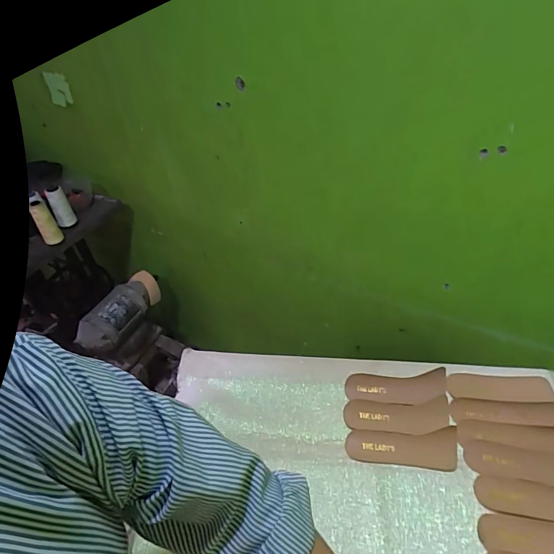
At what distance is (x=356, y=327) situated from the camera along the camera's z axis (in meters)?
1.047

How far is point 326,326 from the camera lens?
1100 mm

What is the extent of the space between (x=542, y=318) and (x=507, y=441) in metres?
0.321

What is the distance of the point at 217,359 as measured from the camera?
2.294 feet

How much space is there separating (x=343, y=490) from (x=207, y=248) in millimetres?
804

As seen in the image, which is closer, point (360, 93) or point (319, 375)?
point (360, 93)

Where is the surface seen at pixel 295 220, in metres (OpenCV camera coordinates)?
(0.047, -0.139, 0.957)

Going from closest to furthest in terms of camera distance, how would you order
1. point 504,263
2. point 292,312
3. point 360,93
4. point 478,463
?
1. point 478,463
2. point 360,93
3. point 504,263
4. point 292,312

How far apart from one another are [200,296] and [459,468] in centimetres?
95.0

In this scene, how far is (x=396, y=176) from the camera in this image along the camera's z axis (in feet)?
2.407

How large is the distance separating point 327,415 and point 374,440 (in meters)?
0.076

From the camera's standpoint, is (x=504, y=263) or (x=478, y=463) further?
(x=504, y=263)

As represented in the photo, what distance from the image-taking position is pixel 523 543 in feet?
1.504

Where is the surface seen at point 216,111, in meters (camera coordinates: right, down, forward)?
(-0.133, -0.360, 0.849)

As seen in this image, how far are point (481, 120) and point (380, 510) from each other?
0.580 m

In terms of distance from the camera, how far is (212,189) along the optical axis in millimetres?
1006

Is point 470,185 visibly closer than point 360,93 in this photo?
No

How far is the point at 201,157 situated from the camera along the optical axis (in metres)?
0.948

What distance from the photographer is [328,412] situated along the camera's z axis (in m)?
0.602

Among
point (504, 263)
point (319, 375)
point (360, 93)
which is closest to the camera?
point (360, 93)

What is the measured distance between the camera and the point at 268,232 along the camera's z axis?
1.027 meters

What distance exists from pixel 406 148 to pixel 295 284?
1.692 feet

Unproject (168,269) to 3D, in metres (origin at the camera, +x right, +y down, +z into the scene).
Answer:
(-0.361, -0.024, 1.300)
